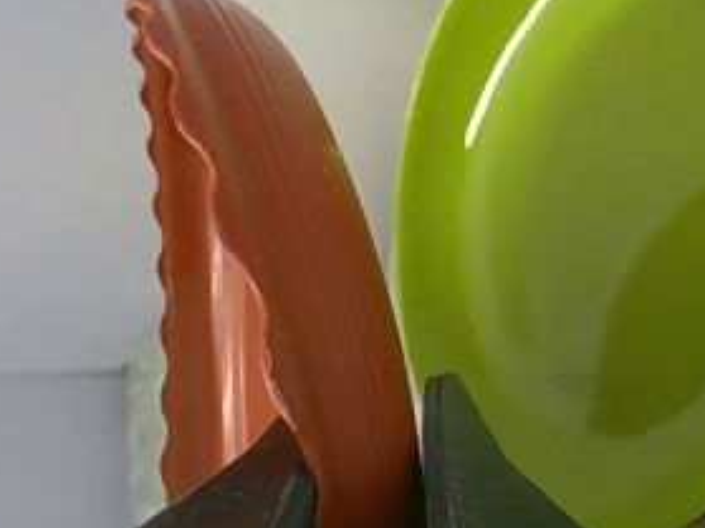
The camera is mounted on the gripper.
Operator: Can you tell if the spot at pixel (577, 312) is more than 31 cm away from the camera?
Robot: no
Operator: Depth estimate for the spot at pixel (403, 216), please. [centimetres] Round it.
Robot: 28 cm
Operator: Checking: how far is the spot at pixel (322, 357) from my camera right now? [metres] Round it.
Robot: 0.11 m
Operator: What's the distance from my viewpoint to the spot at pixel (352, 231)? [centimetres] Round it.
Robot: 12 cm
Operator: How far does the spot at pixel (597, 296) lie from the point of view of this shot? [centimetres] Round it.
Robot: 22 cm
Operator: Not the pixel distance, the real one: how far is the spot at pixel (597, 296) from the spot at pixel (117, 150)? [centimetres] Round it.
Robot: 42 cm
